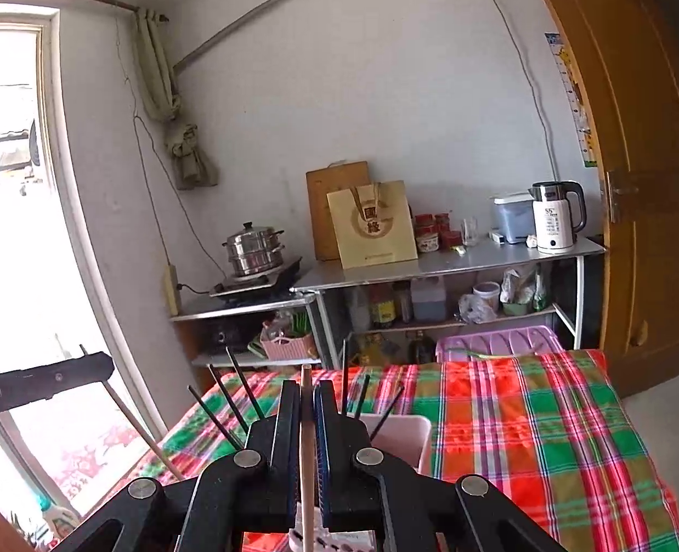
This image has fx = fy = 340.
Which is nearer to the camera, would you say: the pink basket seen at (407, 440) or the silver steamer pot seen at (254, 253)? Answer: the pink basket
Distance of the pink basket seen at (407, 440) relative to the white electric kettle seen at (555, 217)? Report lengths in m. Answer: 1.021 m
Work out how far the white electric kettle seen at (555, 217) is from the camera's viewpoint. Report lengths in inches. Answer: 38.0 in
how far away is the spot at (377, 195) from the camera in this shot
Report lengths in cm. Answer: 128.9 cm
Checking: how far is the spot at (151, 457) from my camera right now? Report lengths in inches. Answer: 18.0 in
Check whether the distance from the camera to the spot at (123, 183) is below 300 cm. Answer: yes
